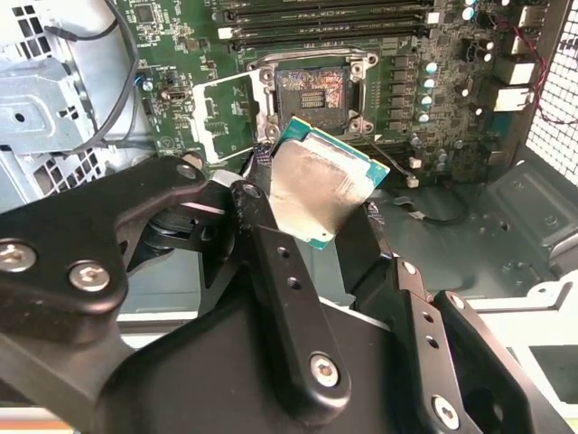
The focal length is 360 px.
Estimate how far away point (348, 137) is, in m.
0.314
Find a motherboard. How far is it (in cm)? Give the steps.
Location: (414, 80)
Endpoints: (142, 93), (531, 93)
Size in the image = 531 - 142 = 389 px
Real size ≈ 30.2 cm
Distance = focal length · real size / size in the image = 360 · 30.2 / 389 = 27.9 cm
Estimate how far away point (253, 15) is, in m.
0.258
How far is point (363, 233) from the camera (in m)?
0.139
